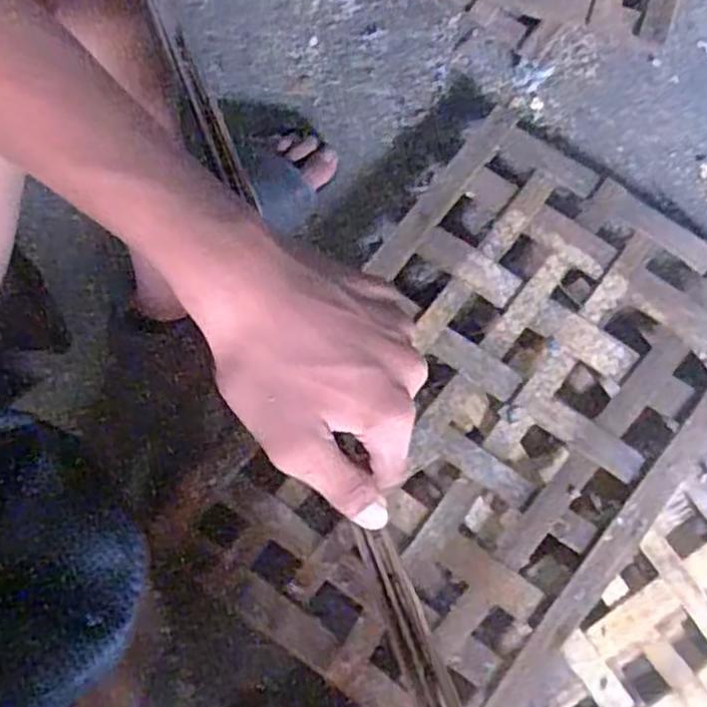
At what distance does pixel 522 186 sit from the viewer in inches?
29.67

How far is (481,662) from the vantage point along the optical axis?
67.5 centimetres

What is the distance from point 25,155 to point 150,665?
0.535 m

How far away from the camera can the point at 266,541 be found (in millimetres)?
702

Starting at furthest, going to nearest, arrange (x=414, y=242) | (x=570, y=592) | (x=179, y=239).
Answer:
(x=414, y=242) > (x=570, y=592) > (x=179, y=239)

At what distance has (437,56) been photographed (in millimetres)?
803

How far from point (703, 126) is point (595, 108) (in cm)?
11.3

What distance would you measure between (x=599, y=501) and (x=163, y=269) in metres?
0.532

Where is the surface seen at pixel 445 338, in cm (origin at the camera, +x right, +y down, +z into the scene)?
(8.8, -1.5, 72.6)

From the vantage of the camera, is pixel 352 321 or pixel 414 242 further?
pixel 414 242

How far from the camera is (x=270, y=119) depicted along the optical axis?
2.577 feet

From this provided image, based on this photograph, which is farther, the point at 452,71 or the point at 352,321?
the point at 452,71

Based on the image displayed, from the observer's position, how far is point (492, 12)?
799 millimetres

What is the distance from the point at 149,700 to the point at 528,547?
0.369 m

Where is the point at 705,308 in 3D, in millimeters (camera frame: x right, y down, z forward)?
(332, -43, 725)

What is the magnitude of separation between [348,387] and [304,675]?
0.450m

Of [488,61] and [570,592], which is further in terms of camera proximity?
[488,61]

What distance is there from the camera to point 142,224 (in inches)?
11.67

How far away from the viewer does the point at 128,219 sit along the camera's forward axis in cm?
29.5

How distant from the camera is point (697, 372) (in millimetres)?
708

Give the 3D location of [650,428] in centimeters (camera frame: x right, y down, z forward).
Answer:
(27.1, 6.8, 70.5)

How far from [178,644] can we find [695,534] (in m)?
0.487

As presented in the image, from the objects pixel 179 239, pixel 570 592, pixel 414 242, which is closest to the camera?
pixel 179 239
